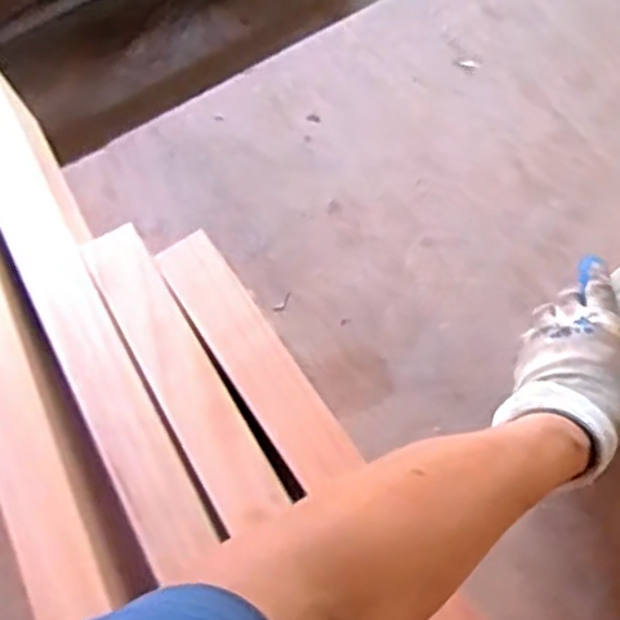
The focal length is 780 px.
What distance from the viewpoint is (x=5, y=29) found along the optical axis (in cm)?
181.1

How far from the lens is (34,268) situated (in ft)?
2.21

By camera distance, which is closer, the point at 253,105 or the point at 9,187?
the point at 9,187

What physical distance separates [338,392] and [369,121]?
269 millimetres

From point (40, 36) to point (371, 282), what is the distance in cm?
136.8

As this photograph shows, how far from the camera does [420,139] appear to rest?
742mm

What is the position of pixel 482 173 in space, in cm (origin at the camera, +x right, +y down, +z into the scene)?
(16.1, -12.4, 71.5)

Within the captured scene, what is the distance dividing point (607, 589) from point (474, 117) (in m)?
0.44

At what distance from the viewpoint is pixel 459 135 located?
73.4 centimetres

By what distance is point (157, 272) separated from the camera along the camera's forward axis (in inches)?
25.52

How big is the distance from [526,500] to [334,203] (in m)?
0.39

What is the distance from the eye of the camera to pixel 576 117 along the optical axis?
71.3cm

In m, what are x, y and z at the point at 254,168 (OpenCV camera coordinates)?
(-0.044, -0.130, 0.778)

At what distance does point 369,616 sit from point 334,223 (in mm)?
457

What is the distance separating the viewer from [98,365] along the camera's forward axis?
0.63 metres

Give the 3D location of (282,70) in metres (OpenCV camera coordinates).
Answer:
(-0.018, -0.228, 0.805)

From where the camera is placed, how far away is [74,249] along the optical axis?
674 millimetres

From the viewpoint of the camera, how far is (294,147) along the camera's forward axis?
776 mm

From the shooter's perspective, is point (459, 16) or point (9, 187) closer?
point (9, 187)
